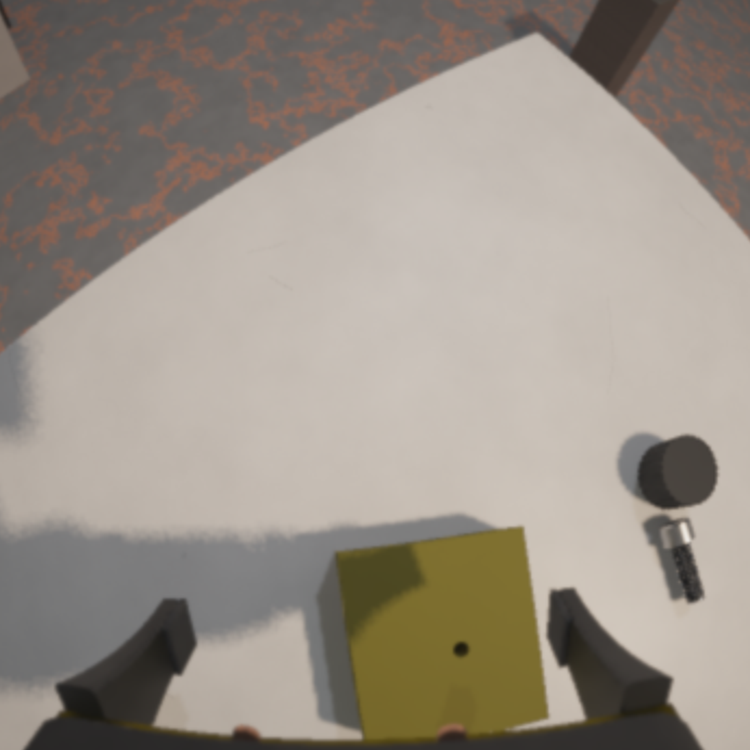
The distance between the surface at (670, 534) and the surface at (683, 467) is 1.1 inches.
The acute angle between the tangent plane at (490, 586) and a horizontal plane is 0 deg.
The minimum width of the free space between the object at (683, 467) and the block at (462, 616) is 2.7 inches.
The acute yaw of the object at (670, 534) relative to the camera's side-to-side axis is 74 deg.
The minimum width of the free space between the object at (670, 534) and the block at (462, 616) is 2.8 inches.
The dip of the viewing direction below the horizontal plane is 72 deg.
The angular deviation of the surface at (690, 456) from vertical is 90 deg.
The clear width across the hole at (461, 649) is 0.2 inches.
